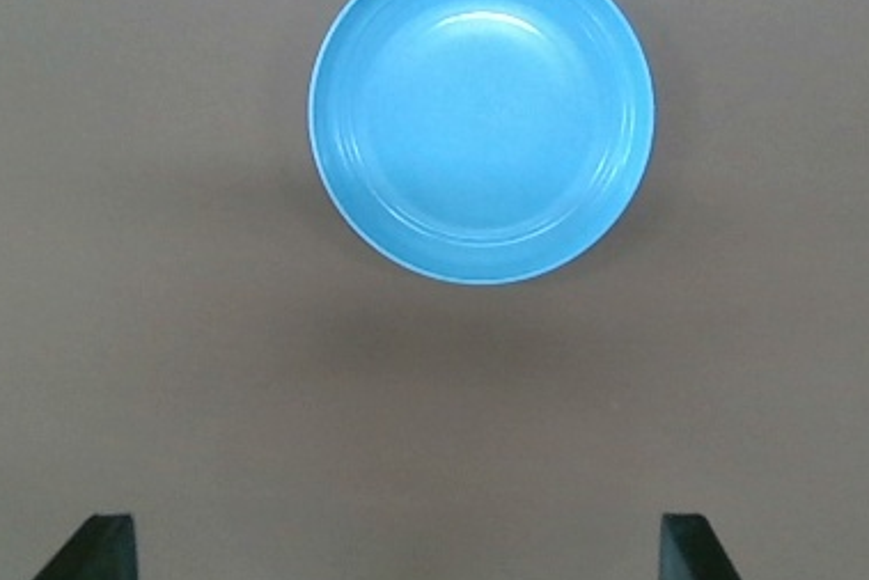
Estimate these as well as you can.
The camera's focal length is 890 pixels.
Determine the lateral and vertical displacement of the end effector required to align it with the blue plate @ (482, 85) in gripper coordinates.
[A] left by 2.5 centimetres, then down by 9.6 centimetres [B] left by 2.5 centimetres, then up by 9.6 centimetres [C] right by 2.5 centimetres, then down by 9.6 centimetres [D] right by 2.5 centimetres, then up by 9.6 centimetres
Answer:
D
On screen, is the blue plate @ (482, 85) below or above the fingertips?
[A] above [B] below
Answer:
A
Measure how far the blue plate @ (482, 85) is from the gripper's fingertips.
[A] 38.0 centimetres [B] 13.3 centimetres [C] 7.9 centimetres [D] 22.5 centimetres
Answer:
A
